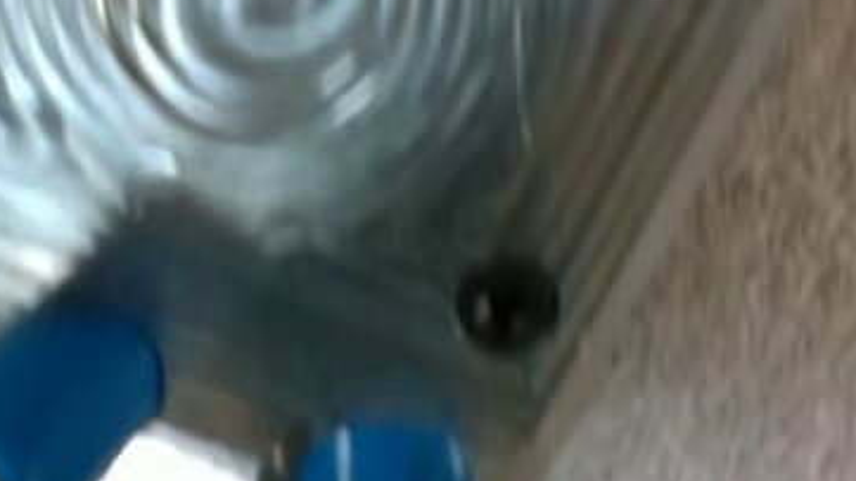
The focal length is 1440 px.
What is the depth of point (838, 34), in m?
0.194
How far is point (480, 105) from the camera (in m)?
0.143
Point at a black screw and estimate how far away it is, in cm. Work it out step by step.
Position in the image: (508, 304)
Endpoints: (464, 333), (549, 277)
Apparent size = sqrt((549 - 464)^2 + (333 - 277)^2) = 102 px
Real size ≈ 1.0 cm
Depth = focal length * real size / apparent size = 1440 * 1.0 / 102 = 14.1 cm
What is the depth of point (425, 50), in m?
0.142
